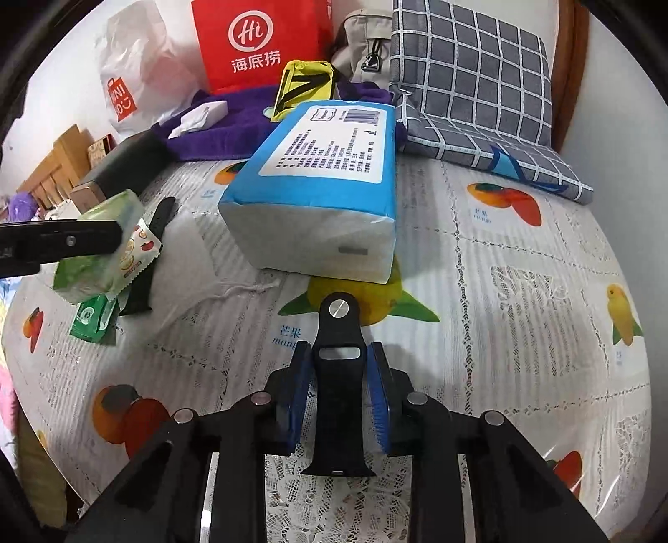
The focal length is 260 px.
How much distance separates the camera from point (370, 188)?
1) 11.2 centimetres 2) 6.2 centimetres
1
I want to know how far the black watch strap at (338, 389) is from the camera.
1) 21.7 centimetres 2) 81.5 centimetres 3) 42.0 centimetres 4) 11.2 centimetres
4
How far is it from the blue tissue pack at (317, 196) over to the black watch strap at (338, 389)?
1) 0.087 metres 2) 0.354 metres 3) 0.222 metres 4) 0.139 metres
1
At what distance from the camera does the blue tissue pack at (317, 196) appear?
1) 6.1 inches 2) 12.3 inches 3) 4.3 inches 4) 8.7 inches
3
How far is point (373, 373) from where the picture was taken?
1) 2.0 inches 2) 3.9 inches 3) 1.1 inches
2
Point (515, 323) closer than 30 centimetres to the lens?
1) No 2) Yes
2
